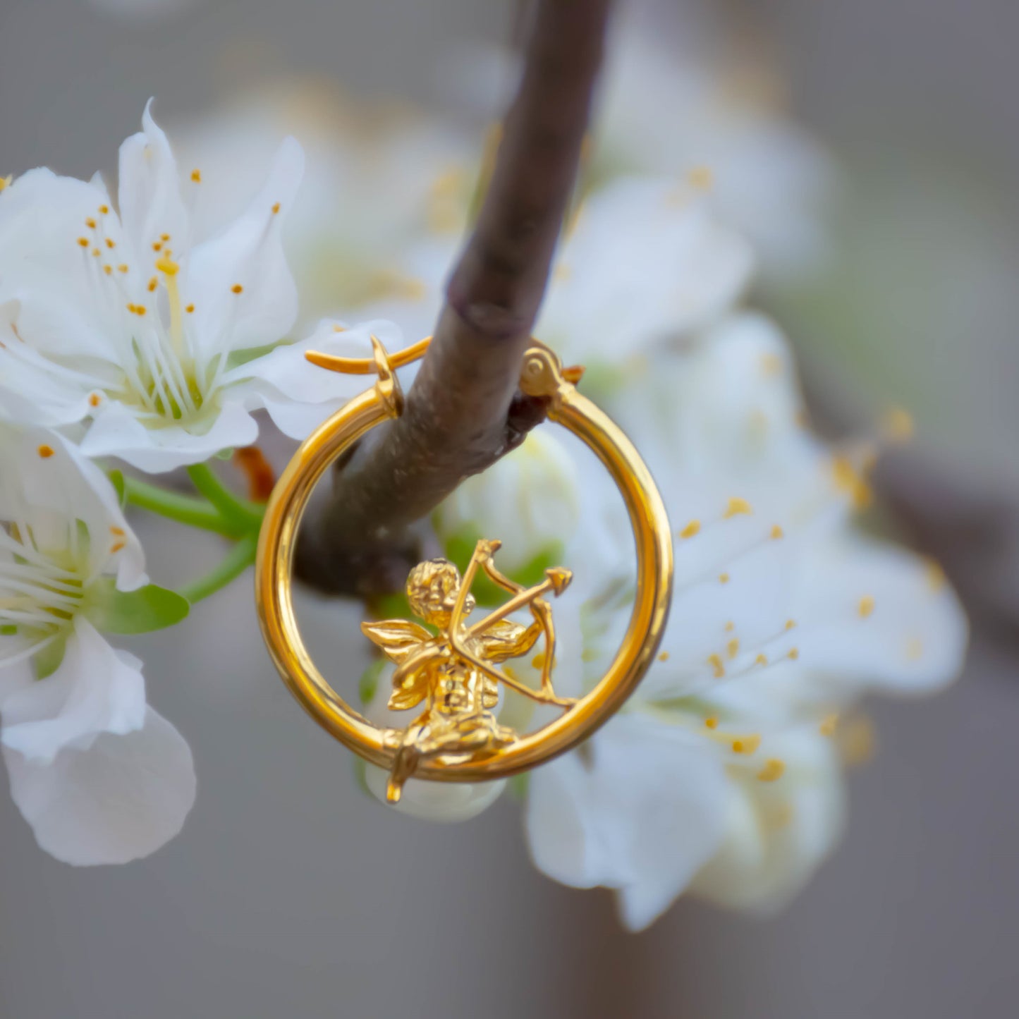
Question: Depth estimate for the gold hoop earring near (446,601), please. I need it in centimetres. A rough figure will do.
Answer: Approx. 7cm.

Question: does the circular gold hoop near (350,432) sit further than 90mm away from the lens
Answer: No.

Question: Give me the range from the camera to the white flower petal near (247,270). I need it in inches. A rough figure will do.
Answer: Approx. 3in.

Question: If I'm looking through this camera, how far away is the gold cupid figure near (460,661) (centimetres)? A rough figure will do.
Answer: Approx. 7cm.

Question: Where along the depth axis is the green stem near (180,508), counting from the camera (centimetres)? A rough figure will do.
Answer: Approx. 8cm.

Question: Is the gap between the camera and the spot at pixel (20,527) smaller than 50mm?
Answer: No.

